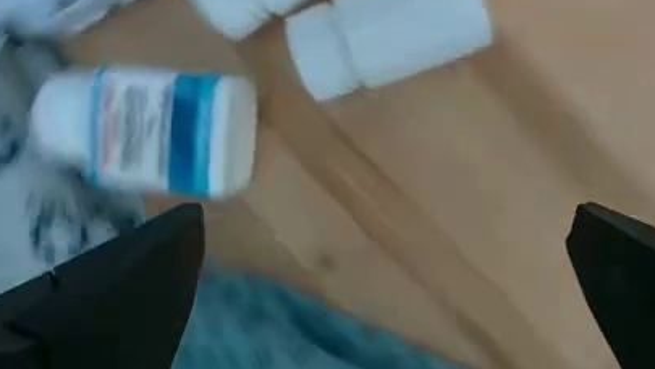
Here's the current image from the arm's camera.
The span of the blue-labelled bottle at x=143, y=130 from edge to edge is 4.9 cm.
